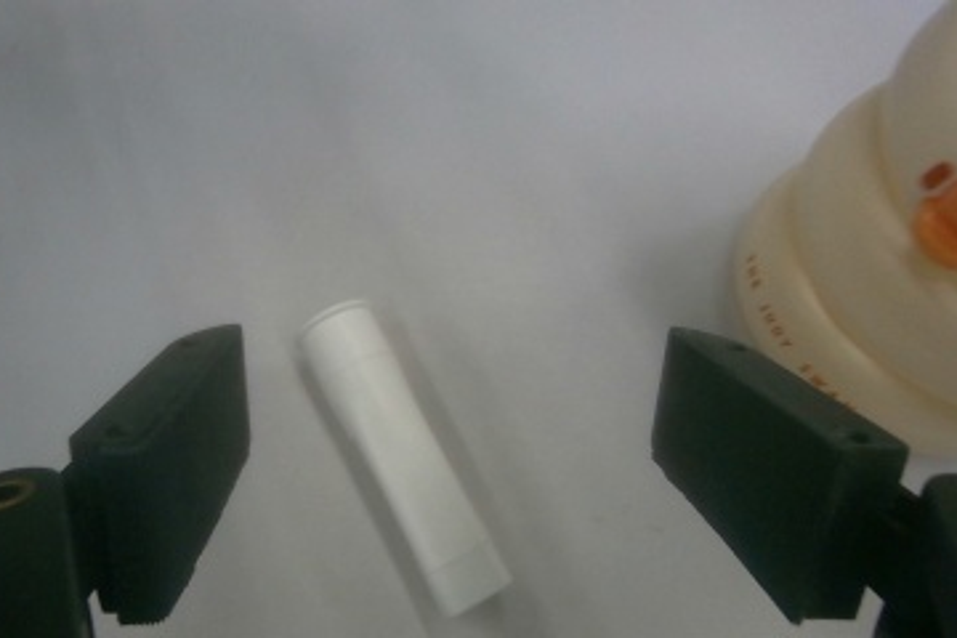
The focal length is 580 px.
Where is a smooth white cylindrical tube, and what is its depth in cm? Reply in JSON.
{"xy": [402, 453], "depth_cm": 15.7}
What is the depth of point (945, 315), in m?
0.127
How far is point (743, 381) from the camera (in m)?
0.079
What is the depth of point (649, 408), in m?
0.184
